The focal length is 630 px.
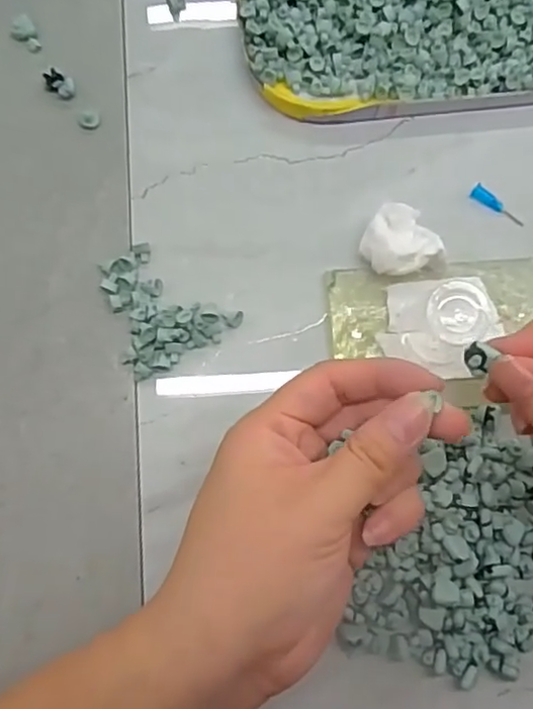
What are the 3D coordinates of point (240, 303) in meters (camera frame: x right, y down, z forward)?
(-0.012, -0.024, 0.303)

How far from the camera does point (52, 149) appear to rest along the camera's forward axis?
0.317 meters

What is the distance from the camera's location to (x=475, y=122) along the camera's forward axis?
1.014ft

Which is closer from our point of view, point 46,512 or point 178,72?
point 46,512

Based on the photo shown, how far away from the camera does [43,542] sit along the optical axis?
0.941 ft

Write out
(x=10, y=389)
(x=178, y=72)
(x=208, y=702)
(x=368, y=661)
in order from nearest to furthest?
(x=208, y=702)
(x=368, y=661)
(x=10, y=389)
(x=178, y=72)

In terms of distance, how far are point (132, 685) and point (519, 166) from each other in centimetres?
28.1

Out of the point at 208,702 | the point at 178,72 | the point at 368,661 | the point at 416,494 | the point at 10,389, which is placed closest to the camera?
the point at 208,702

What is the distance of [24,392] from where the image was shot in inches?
11.70

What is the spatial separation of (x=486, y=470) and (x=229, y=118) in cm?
21.3

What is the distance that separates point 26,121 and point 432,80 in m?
0.200

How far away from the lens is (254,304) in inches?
11.94

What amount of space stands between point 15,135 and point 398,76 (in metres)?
0.190

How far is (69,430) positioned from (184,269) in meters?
0.092

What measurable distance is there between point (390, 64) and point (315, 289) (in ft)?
0.400

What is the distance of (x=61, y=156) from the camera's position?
316 millimetres

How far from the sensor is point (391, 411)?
0.706 feet

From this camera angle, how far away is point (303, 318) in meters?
0.300

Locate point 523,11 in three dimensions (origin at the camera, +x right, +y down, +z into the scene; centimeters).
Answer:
(13.0, -17.2, 30.9)

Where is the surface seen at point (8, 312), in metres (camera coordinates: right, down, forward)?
(-0.118, -0.019, 0.303)

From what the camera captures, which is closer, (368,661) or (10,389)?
(368,661)

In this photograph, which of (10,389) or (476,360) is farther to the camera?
(10,389)

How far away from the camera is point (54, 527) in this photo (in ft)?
0.944
